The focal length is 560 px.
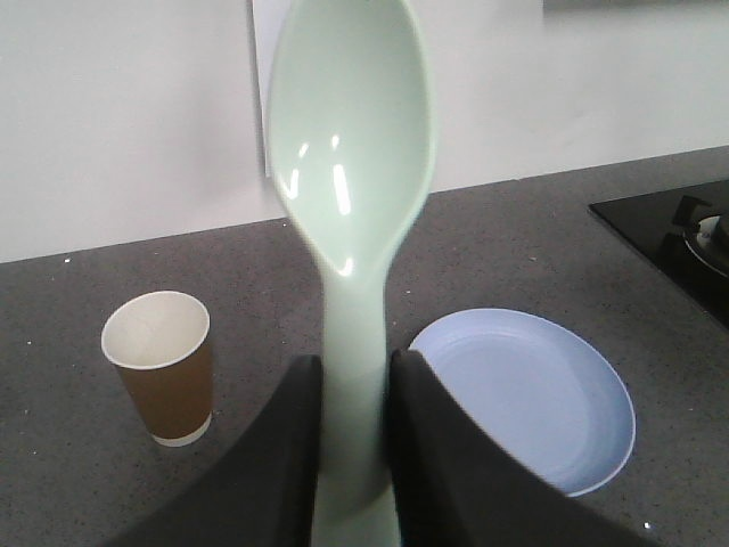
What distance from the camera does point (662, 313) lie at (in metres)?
0.68

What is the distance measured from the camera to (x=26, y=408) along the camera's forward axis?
0.56 meters

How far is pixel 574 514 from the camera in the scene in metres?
0.07

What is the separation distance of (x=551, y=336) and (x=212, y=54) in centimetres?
50.0

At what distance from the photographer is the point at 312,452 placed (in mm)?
92

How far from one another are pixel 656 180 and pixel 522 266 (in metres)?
0.34

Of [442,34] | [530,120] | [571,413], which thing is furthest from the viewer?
[530,120]

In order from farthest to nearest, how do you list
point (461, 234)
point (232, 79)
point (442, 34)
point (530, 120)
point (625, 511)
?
point (530, 120), point (461, 234), point (442, 34), point (232, 79), point (625, 511)

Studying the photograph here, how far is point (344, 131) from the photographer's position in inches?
5.07

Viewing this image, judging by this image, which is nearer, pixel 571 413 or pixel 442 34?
pixel 571 413

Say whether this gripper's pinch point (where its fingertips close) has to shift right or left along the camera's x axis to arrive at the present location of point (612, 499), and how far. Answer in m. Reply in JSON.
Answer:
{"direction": "right", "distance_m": 0.221}

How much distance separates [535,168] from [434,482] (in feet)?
2.97

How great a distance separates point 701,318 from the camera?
0.68 m

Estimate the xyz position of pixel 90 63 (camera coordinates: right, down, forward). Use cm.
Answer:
(-29.5, -20.5, 62.6)

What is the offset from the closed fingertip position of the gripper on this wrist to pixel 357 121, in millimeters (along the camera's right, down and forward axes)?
(0, -59, 9)

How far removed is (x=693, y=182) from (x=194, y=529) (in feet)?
3.37

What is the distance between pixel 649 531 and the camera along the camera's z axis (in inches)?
18.74

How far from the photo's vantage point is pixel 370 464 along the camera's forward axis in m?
0.11

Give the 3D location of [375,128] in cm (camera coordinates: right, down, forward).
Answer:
(0.4, -2.8, 12.9)

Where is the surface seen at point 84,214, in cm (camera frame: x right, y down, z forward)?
(-35.1, -4.4, 72.8)

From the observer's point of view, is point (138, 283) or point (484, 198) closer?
point (138, 283)

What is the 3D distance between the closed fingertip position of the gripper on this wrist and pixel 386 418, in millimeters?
11

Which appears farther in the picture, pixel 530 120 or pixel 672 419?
pixel 530 120

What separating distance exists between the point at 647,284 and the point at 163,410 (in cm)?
58.9

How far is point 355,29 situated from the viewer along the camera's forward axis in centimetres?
12.8

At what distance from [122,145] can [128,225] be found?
0.12m

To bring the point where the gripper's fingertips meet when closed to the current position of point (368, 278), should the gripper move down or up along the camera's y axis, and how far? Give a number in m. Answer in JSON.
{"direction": "up", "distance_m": 0.024}
